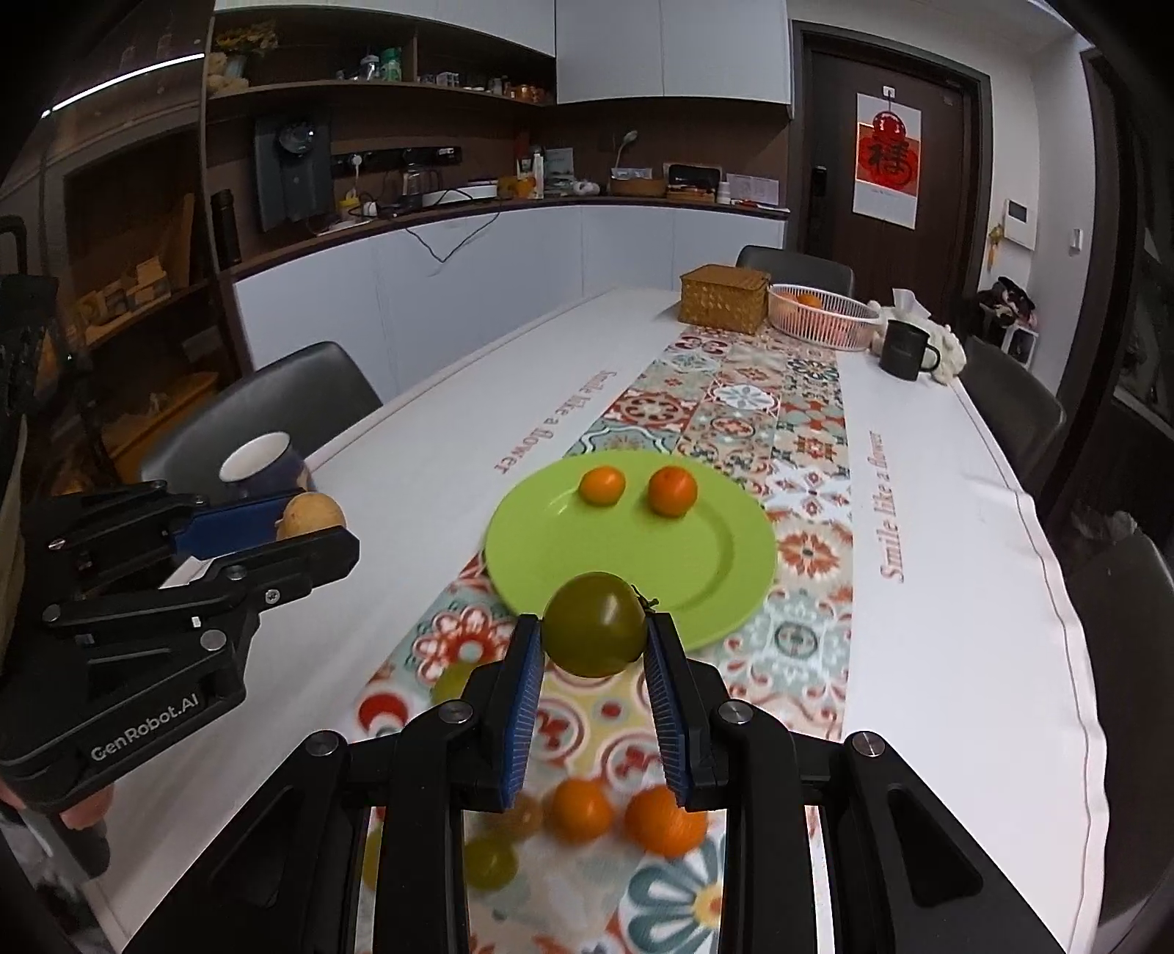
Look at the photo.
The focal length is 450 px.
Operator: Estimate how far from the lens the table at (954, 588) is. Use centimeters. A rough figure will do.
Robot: 30
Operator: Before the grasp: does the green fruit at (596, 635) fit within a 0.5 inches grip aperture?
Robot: nope
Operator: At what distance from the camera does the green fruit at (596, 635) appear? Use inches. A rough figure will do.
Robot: 4
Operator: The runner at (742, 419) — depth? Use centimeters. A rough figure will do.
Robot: 52
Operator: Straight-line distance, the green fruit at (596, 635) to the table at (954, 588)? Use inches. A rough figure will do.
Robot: 15
